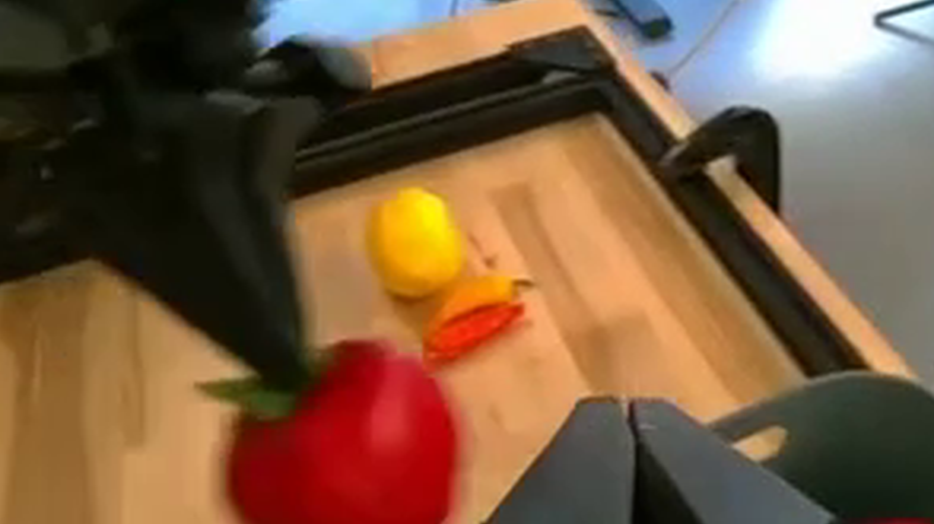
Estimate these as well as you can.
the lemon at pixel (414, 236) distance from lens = 54.2 cm
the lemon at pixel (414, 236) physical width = 4.7 cm
